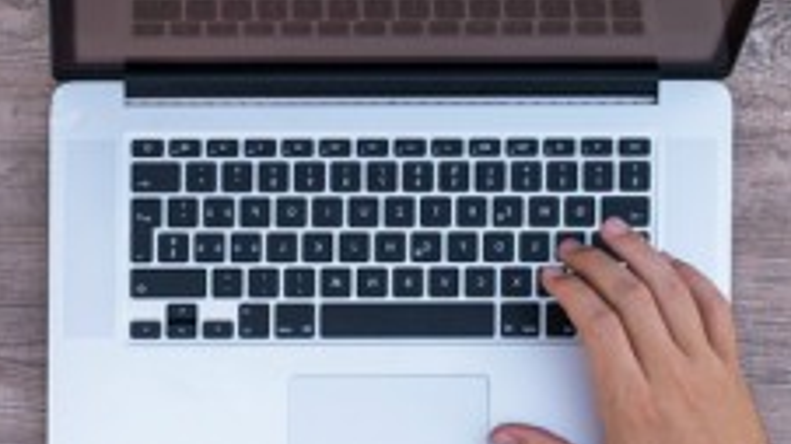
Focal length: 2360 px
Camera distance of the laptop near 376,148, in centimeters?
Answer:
Looks like 121.1 centimeters.
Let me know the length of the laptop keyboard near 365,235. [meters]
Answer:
Approximately 0.267 meters.
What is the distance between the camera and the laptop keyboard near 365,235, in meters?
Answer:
Close to 1.211 meters.
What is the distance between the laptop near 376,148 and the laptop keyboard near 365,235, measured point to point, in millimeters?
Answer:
roughly 45 millimeters
